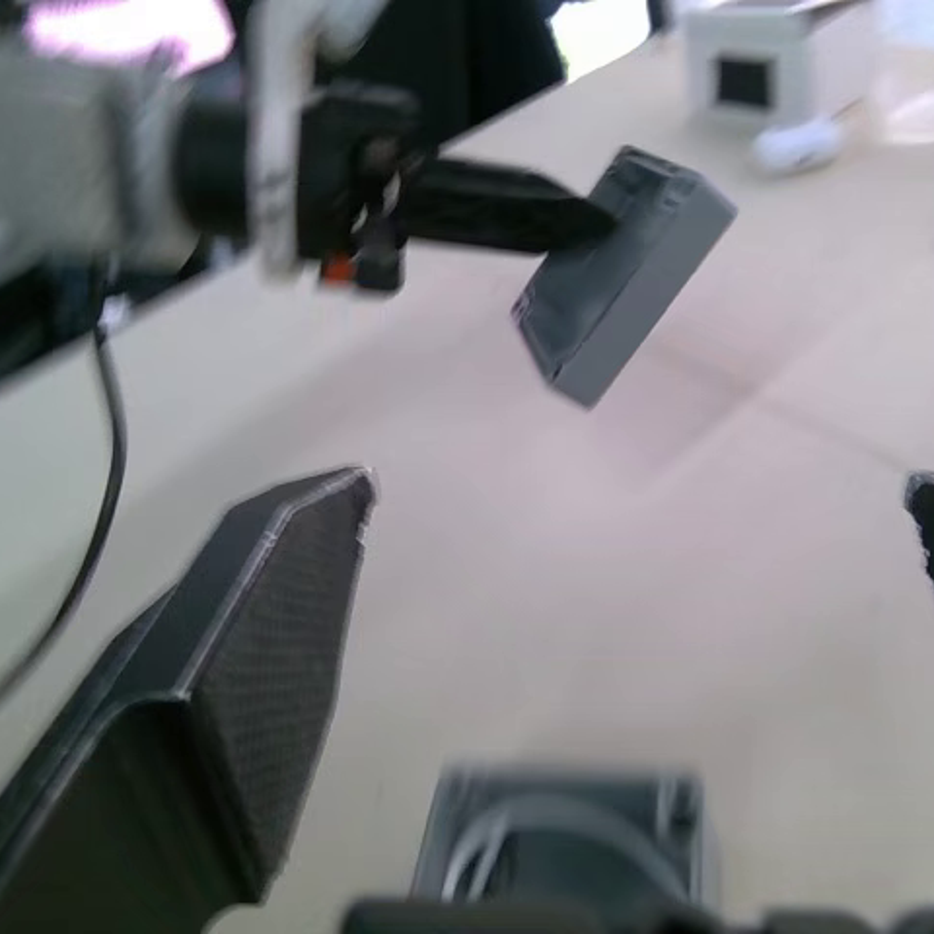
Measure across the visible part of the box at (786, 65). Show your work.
Real size ≈ 13.8 cm
Opposite edges: (687, 65), (874, 65)
Apparent size = 874 - 687 = 187 px
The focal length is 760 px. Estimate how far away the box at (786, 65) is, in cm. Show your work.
Depth = focal length * real size / apparent size = 760 * 13.8 / 187 = 56.1 cm
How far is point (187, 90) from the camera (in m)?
0.240
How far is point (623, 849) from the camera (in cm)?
19.3
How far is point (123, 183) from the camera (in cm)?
23.5
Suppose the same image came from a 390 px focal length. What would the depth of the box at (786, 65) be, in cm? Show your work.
Depth = focal length * real size / apparent size = 390 * 13.8 / 187 = 28.8 cm
